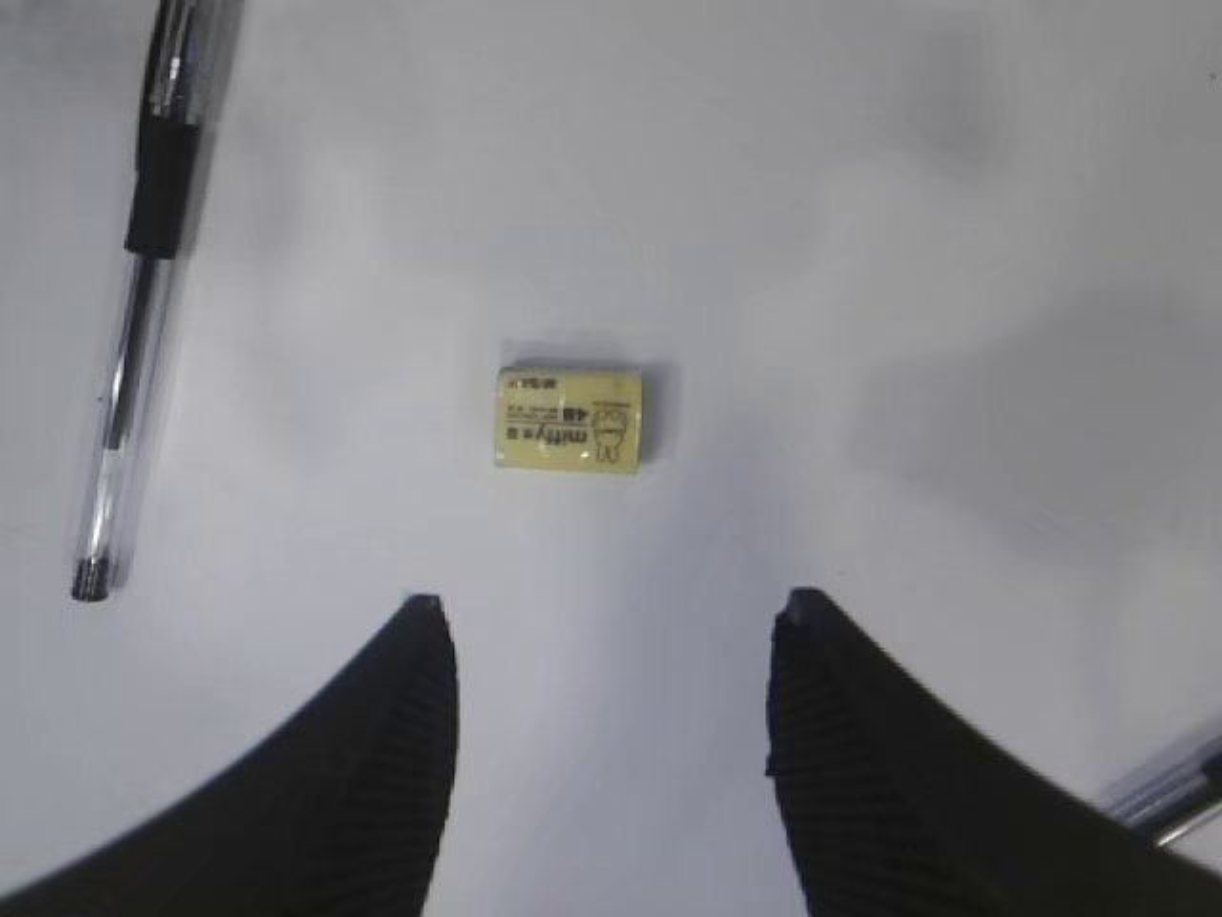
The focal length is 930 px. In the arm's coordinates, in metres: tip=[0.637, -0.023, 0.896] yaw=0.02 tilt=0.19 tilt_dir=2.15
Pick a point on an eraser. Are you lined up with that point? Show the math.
Eraser: at (569, 419)
Spot straight below the gripper: (638, 437)
Error right in the picture ~ -0.015 m
Error up in the picture ~ 0.003 m
Picture right, in the arm's axes = (cos(yaw), sin(yaw)) = (cos(0.02), sin(0.02)) = (1.000, 0.020)
Picture up, in the arm's axes = (-sin(yaw), cos(yaw)) = (-0.020, 1.000)
Move = error right * picture right + error up * picture up = -0.015 * (1.000, 0.020) + 0.003 * (-0.020, 1.000) = (-0.015, 0.003) m
Goal = tip + move = (0.637, -0.023) + (-0.015, 0.003) = (0.622, -0.020) m
Length of the move = sqrt((-0.015)**2 + 0.003**2) = 0.015 m
Lined up (within 0.02 m)? 0.015 < 0.02, so yes
